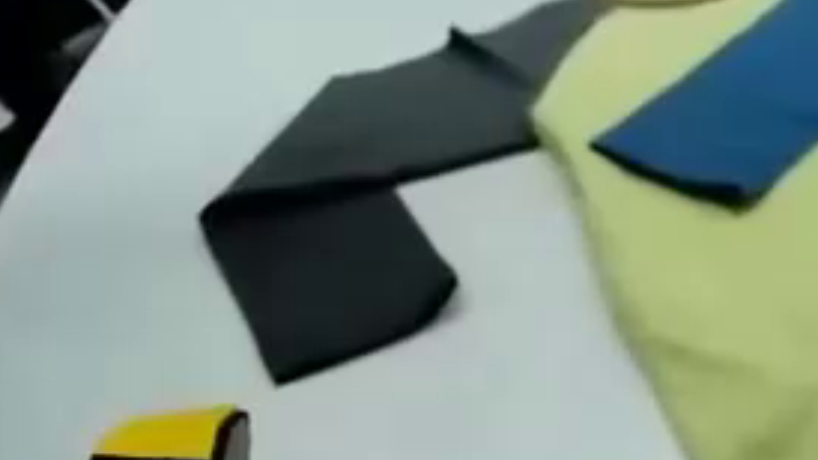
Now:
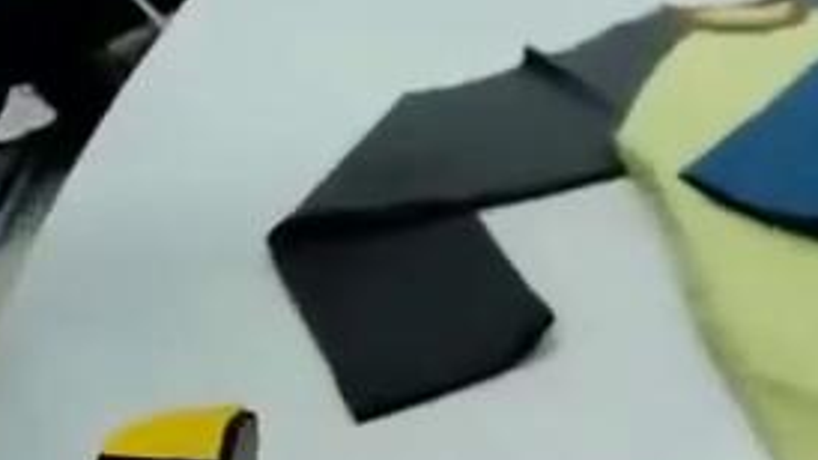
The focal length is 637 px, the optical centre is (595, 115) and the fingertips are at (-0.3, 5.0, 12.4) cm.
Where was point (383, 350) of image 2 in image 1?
[302, 319]
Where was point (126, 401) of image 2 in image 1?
[73, 379]
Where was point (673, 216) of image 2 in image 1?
[580, 185]
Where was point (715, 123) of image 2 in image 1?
[628, 96]
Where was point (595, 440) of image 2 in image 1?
[496, 399]
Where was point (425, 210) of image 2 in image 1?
[347, 186]
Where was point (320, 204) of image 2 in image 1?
[250, 183]
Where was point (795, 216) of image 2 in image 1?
[703, 183]
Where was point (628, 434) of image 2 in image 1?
[527, 394]
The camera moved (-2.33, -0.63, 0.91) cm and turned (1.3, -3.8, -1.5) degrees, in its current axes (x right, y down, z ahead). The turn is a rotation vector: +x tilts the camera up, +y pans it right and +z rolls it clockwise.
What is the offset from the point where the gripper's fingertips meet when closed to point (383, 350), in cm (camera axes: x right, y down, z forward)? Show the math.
Match in image 1: (302, 319)
Lens distortion: too large to triangulate
Depth by eye ≈ 22.4 cm
Right of the camera ≈ -8.2 cm
Down from the camera ≈ 9.1 cm
From the fingertips = (right, down, depth) - fingertips = (-8.2, 9.1, 22.4) - (-0.3, 5.0, 12.4) = (-7.9, 4.1, 10.0) cm
Would the fingertips close on that exact spot? no
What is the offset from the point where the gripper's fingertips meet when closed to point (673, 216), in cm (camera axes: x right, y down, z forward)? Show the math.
Match in image 1: (580, 185)
Lens distortion: small
With the camera's turn undone = (580, 185) rotated by (-1.3, 3.8, 1.5) degrees = (620, 200)
Shift in x = 620 - 673 = -53 px
Pixels from centre = 620 - 595 = 25 px
Depth = (focal length × move right - pixels from centre × move ahead) / shift = (637 × (-2.33) - 25 × 0.91) / (-53) = (-1484.21 - 22.75) / (-53) = -1506.96 / (-53) = 28.4 cm
Right of the camera = (x - centre x) × depth / focal length = (673 - 595) × 28.4 / 637 = 3.5 cm
Down from the camera = (y - centre y) × depth / focal length = (216 - 115) × 28.4 / 637 = 4.5 cm
From the fingertips = (right, down, depth) - fingertips = (3.5, 4.5, 28.4) - (-0.3, 5.0, 12.4) = (3.8, -0.5, 16.0) cm
Would the fingertips close on that exact spot? no
